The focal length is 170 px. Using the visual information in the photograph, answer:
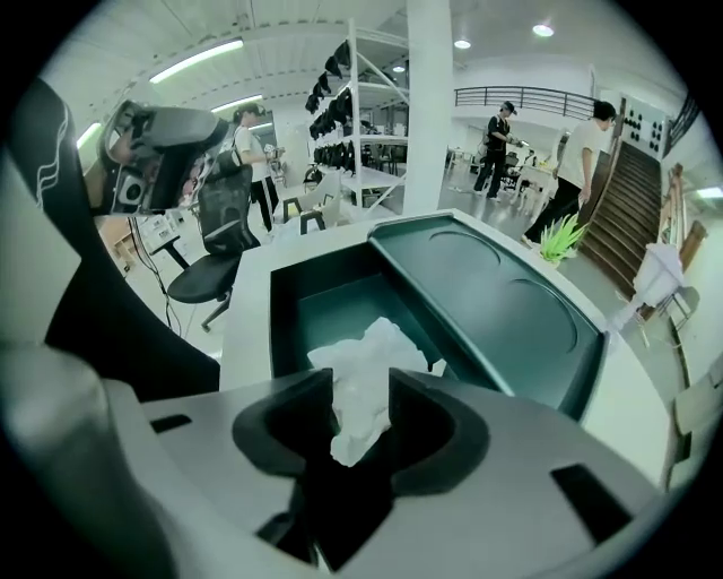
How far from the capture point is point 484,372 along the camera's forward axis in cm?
8.1

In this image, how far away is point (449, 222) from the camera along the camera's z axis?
8.28 inches

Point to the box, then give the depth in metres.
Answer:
(296, 302), 0.203 metres

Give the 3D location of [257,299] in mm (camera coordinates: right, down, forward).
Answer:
(-149, 17, 222)

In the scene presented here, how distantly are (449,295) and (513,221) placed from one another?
2.71m

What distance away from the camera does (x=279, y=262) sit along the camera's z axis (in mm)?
285

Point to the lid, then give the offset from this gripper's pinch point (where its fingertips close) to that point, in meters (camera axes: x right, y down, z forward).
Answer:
[497,304], offset (0.113, -0.039, 0.005)

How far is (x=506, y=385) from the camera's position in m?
0.07

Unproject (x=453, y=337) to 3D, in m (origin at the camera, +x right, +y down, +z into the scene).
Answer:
(0.060, 0.033, 0.101)

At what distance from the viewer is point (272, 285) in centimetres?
16.9

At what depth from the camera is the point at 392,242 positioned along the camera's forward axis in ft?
0.58

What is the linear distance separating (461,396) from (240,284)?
308mm

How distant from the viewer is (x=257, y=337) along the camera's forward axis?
0.586 ft

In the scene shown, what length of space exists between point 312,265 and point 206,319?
1413 mm

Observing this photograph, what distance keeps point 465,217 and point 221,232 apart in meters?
1.03

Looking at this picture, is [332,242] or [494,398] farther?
[332,242]

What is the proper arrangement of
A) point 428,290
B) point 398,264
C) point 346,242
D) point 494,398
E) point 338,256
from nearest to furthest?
1. point 494,398
2. point 428,290
3. point 398,264
4. point 338,256
5. point 346,242

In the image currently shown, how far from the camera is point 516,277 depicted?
131mm

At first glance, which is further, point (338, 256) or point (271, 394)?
point (338, 256)
